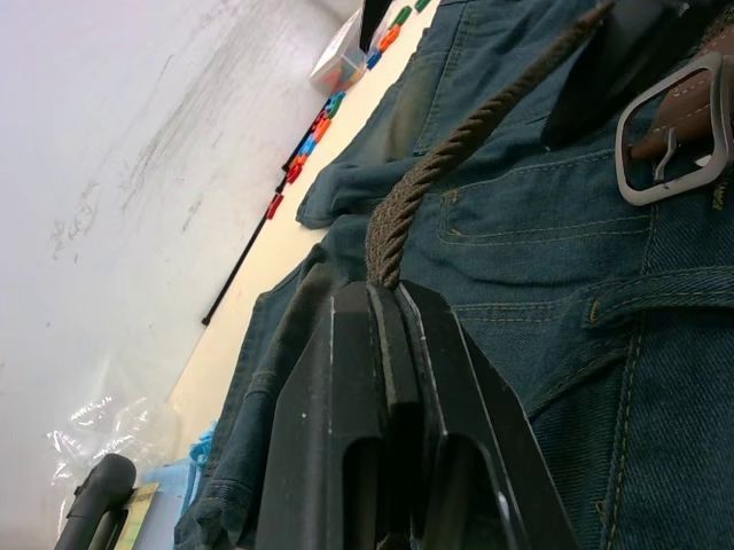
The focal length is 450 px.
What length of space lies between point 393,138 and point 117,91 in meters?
0.416

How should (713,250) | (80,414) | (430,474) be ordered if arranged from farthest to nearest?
1. (80,414)
2. (713,250)
3. (430,474)

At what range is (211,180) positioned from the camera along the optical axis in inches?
25.49

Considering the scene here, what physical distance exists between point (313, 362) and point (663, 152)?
13.8 centimetres

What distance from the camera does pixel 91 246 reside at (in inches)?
22.26

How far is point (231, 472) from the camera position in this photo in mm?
223

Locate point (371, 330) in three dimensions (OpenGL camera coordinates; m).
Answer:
(0.001, -0.009, -0.070)

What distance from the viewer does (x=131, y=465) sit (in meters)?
0.411

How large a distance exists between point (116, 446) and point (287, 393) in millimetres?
521

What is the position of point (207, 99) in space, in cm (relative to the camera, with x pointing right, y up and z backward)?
(-23.3, 25.4, -65.7)

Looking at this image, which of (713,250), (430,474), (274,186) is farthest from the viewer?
(274,186)

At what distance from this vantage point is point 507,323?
0.172 m

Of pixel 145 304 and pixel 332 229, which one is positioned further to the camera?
pixel 145 304

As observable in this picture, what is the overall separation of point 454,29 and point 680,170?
0.942 feet

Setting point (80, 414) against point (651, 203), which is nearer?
point (651, 203)

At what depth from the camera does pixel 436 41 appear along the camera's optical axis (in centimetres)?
38.5

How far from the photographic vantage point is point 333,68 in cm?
67.8

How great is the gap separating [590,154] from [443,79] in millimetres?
211

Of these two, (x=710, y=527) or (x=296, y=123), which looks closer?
(x=710, y=527)

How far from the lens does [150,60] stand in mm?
611

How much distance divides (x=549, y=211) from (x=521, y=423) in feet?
0.461

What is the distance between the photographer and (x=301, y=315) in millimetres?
292

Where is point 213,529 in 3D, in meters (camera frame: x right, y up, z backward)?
(-0.079, -0.132, -0.231)
